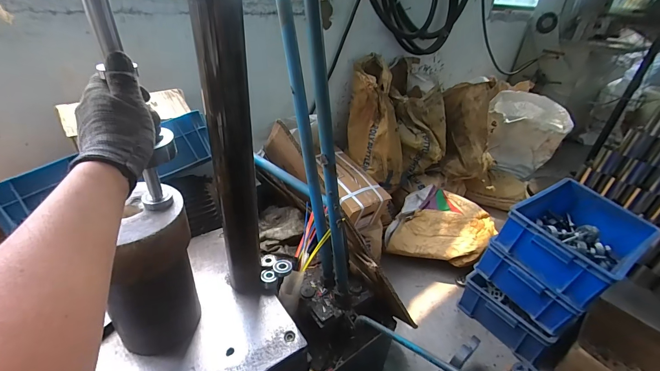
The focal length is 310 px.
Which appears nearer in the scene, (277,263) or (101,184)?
(101,184)

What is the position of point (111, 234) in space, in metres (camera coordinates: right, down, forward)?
(-0.191, 0.042, 0.270)

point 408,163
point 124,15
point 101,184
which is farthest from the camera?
point 408,163

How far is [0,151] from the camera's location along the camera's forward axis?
0.776m

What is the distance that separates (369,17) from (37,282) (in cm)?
132.6

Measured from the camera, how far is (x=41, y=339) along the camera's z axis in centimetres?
17.8

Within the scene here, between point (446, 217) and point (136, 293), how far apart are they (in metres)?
1.227

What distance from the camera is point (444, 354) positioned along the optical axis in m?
1.035

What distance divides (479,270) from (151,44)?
1.271 metres

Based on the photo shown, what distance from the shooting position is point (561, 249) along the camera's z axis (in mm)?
835

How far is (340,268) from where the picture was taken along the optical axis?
26.95 inches

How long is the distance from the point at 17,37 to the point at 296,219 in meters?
0.784

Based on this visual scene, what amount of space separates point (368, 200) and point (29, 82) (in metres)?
1.002

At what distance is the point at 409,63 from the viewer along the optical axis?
1.510 m

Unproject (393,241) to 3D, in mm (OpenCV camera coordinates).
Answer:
(277, 246, 1356)

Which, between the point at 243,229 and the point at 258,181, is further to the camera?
the point at 258,181

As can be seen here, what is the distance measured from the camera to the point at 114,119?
12.34 inches

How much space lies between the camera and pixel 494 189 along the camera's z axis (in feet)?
5.695

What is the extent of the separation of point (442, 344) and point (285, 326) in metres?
0.736

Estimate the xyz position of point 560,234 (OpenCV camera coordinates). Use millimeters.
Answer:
(727, 153, 975)

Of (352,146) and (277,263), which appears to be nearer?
(277,263)

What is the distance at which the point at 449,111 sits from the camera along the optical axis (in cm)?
155.4

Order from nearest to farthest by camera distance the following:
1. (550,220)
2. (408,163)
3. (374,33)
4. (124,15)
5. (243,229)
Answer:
(243,229)
(124,15)
(550,220)
(374,33)
(408,163)
